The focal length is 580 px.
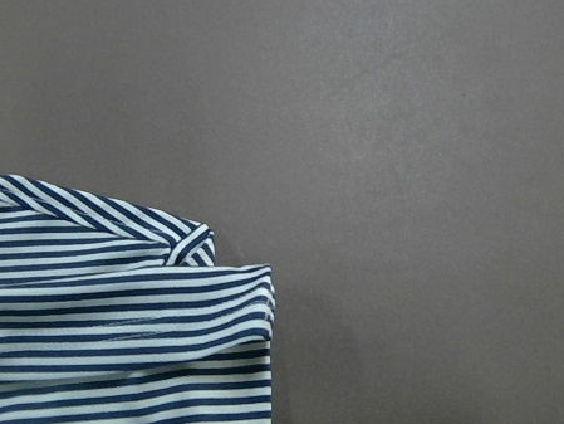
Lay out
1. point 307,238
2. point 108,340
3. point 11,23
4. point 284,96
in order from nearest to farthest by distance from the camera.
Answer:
1. point 108,340
2. point 307,238
3. point 284,96
4. point 11,23

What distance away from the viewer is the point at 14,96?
304 millimetres

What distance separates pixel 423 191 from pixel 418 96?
5.2 cm

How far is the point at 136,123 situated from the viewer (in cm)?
29.6

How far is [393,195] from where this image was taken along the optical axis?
0.279 meters

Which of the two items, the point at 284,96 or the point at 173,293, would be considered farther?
the point at 284,96

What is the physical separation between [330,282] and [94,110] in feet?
0.494

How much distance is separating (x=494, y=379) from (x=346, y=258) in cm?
8.1

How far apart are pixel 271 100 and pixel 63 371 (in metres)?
0.161

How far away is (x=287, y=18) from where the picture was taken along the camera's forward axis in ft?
1.033

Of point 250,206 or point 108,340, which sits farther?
point 250,206

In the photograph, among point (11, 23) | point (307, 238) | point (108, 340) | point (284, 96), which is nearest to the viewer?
point (108, 340)

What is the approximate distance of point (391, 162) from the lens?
285 millimetres

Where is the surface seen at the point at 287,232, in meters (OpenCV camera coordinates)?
(0.002, 0.009, 0.275)

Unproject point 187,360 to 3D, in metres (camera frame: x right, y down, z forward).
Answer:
(-0.040, 0.063, 0.246)

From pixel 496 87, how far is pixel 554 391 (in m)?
0.147

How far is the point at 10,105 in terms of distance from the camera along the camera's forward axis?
11.91 inches

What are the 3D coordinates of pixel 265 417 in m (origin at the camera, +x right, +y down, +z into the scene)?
(-0.007, 0.085, 0.243)

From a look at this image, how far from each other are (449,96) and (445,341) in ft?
0.402

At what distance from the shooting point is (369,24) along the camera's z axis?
0.312m

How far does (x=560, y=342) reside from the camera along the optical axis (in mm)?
254

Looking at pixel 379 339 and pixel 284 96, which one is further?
pixel 284 96

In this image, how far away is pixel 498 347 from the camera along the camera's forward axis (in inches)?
10.03
